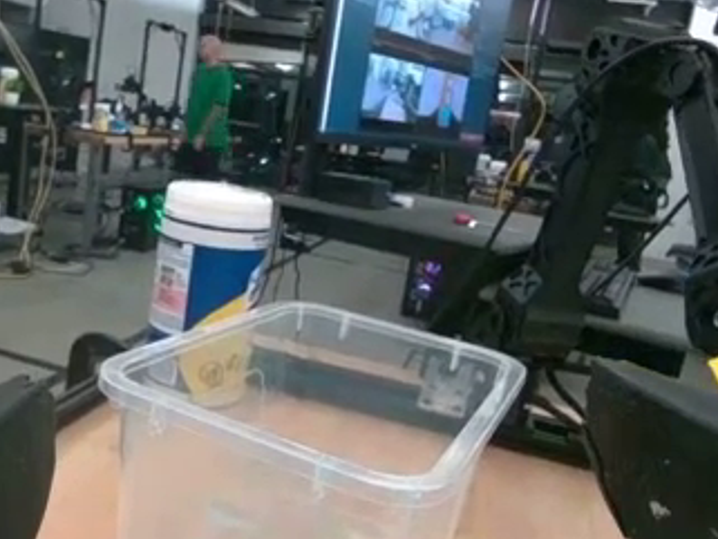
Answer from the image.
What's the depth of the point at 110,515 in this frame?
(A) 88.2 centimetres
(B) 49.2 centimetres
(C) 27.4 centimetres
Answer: B
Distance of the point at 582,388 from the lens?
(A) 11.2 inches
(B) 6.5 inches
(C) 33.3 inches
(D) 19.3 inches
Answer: C
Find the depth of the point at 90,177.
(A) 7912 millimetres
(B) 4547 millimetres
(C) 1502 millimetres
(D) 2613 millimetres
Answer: B
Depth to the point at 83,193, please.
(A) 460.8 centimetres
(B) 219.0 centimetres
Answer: A
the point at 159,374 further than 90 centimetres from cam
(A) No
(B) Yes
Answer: A
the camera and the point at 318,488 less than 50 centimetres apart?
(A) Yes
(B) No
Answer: A
